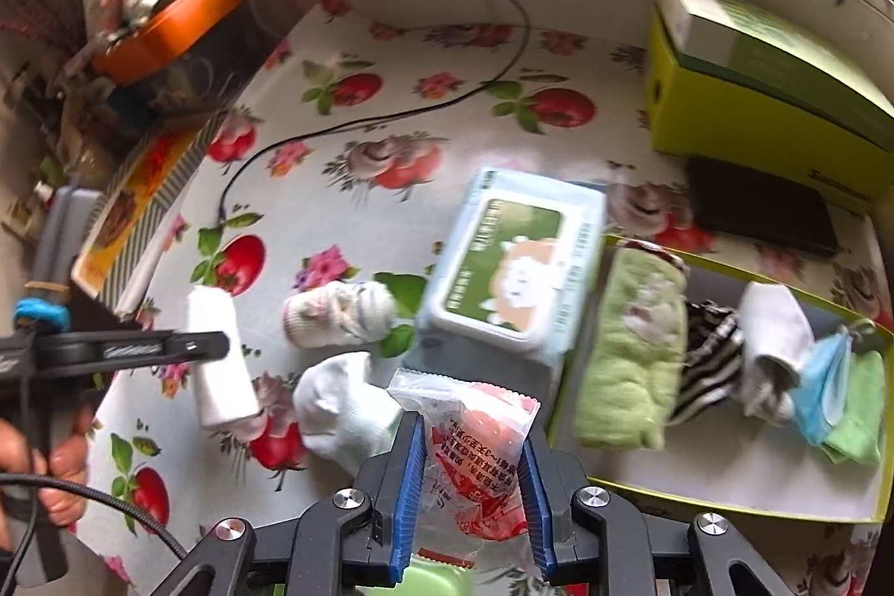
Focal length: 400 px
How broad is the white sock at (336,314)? 4.3 centimeters.
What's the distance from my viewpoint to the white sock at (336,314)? 25.0 centimeters.
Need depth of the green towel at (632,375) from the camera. 19.2 centimeters.
